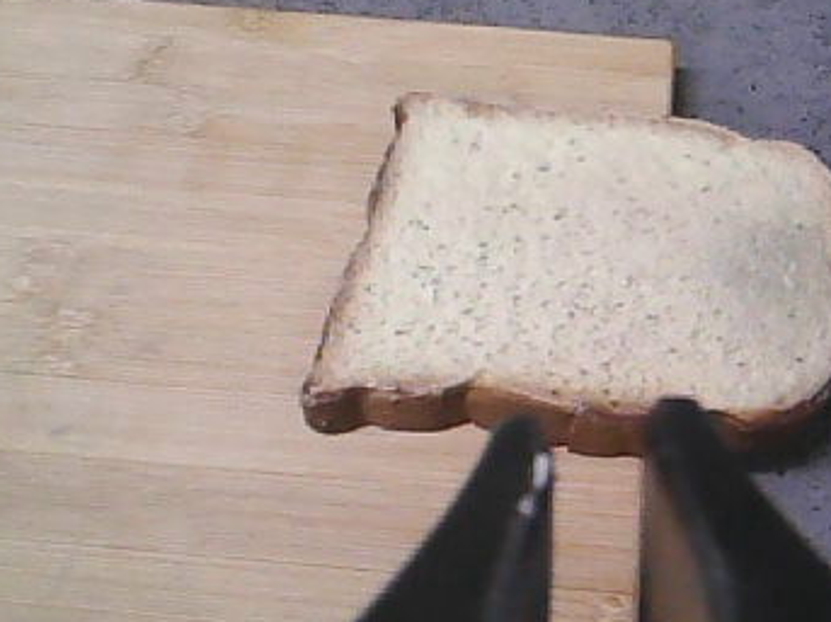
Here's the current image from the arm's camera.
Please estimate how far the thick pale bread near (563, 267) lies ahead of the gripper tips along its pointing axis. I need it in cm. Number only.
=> 19.5
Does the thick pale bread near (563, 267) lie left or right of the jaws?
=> left
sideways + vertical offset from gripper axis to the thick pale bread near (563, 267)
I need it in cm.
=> left 1.1, then down 6.6
